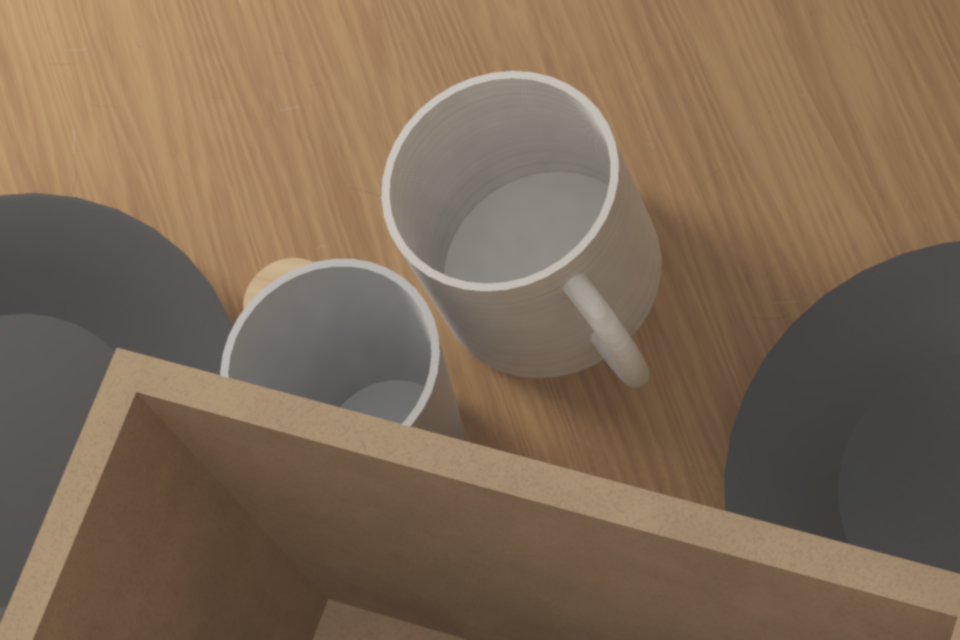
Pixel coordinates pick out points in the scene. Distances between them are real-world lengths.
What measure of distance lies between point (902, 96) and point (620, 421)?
173 mm

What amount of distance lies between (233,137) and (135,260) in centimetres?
7.2

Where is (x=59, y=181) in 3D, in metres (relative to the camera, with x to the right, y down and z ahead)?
(-0.179, -0.059, 1.256)

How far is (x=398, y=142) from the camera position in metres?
1.12

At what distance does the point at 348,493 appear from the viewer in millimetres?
979

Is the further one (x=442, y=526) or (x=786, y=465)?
(x=786, y=465)

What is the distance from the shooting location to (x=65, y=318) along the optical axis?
1.22m

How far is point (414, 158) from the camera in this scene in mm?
1136

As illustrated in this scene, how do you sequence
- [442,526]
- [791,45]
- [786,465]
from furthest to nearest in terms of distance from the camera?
1. [791,45]
2. [786,465]
3. [442,526]

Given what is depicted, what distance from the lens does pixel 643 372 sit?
1102 mm

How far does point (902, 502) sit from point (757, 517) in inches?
2.14

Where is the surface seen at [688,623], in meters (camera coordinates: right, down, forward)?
(0.069, 0.101, 0.979)

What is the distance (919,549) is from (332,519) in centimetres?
22.7

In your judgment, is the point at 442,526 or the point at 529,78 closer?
the point at 442,526

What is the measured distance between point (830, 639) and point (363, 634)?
0.26 m

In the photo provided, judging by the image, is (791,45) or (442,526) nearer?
(442,526)

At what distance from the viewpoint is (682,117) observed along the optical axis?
3.922 ft

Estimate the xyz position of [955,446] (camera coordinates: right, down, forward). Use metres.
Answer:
(0.178, 0.047, 1.108)

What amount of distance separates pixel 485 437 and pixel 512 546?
196 millimetres

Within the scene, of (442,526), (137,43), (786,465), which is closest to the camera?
(442,526)

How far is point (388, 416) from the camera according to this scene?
1170mm

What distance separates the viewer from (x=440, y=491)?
36.78 inches

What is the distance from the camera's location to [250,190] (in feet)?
4.04
